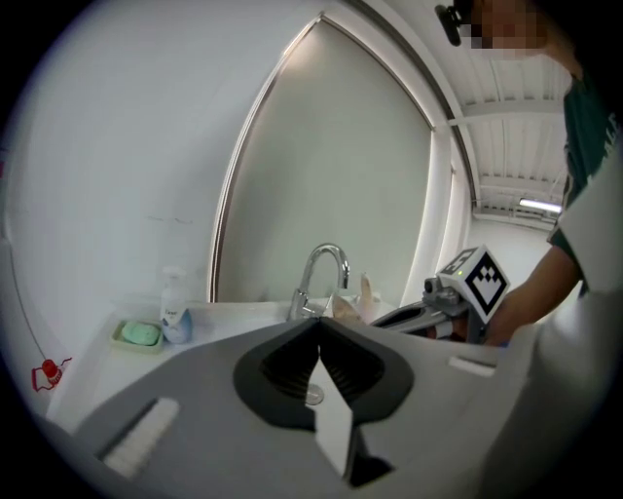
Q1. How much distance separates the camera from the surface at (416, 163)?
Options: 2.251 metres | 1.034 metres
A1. 1.034 metres

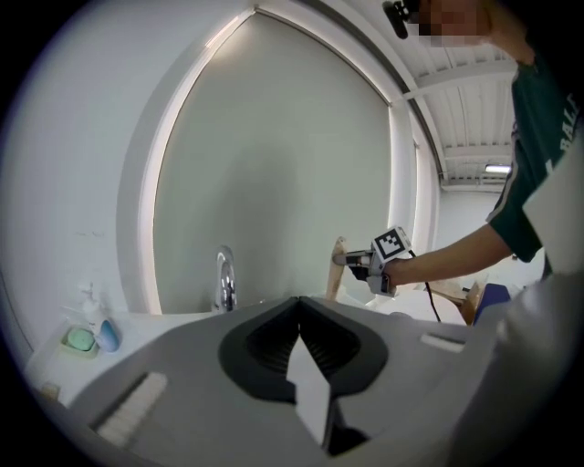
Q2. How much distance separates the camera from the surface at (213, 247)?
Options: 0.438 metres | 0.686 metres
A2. 0.438 metres

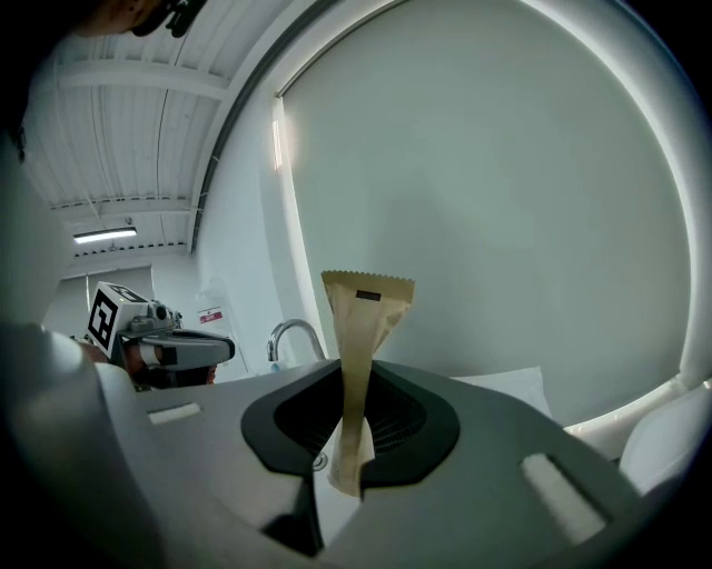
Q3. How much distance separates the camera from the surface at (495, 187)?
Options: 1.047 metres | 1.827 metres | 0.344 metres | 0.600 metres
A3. 0.344 metres

